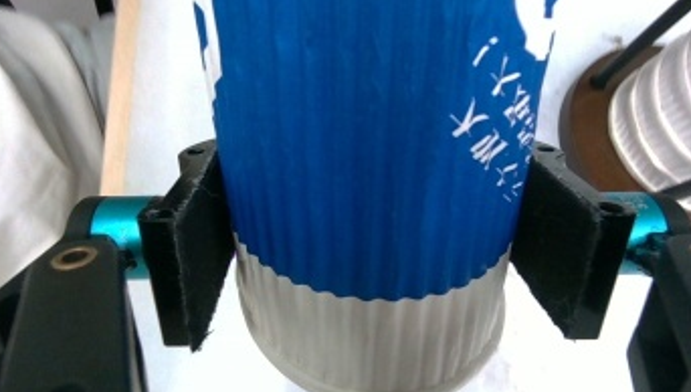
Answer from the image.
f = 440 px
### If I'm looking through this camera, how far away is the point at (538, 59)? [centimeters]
about 7 cm

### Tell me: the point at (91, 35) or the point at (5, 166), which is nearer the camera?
the point at (5, 166)

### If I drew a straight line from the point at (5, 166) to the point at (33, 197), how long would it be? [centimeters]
about 2 cm

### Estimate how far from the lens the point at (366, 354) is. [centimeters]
about 8 cm

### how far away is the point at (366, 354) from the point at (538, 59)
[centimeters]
about 6 cm

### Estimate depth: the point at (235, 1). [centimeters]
about 6 cm

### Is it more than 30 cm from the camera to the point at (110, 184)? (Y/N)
N

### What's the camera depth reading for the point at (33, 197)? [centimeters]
about 22 cm

